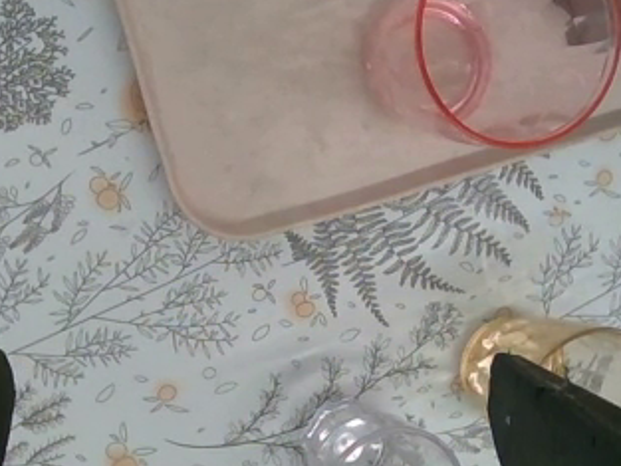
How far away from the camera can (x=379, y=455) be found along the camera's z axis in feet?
1.273

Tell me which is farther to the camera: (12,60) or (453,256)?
(453,256)

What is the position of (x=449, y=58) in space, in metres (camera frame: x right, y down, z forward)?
(0.067, -0.084, 0.388)

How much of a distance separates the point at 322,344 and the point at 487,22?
177 mm

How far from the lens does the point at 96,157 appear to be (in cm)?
35.3

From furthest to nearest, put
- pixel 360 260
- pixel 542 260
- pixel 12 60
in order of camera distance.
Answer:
pixel 542 260, pixel 360 260, pixel 12 60

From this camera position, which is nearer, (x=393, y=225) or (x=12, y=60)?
(x=12, y=60)

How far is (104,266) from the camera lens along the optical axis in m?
0.358

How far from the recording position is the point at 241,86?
1.198 ft

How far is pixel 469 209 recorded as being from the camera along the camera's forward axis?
1.324 feet

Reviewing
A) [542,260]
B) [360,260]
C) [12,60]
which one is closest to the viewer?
[12,60]

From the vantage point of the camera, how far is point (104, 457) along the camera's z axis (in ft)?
1.200

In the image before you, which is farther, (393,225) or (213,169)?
(393,225)

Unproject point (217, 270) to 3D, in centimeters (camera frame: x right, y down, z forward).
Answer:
(-4.5, 1.8, 37.2)

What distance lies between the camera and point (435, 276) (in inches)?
15.83

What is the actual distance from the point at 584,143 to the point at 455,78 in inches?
3.19

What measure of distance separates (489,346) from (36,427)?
0.227 m

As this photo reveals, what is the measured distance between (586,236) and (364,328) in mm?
129

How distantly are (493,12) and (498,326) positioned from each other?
0.156 meters

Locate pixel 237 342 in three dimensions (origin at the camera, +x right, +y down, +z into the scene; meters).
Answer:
(-0.036, 0.054, 0.378)

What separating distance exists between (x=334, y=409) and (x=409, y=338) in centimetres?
5.4

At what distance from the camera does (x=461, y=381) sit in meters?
0.410

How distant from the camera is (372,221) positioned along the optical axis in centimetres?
39.1
